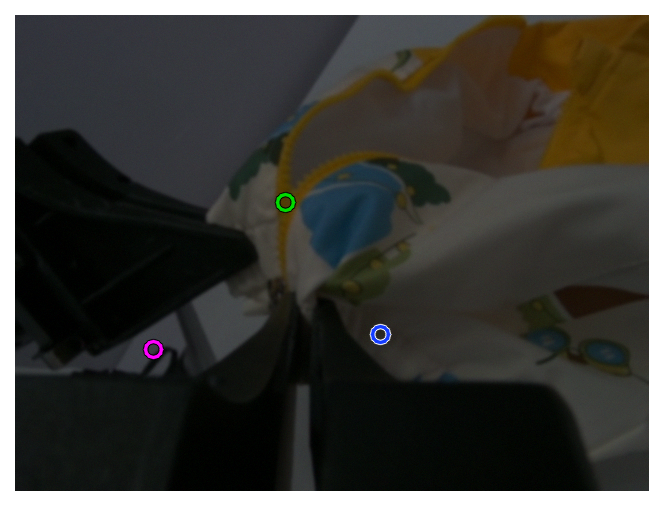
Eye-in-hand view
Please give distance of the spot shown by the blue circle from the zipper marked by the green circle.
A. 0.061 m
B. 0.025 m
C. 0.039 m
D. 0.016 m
A. 0.061 m
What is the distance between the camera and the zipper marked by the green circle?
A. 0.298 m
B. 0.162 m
B. 0.162 m
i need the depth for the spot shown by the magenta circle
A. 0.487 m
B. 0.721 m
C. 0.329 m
B. 0.721 m
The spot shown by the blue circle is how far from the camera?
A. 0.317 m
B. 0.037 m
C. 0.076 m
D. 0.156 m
D. 0.156 m
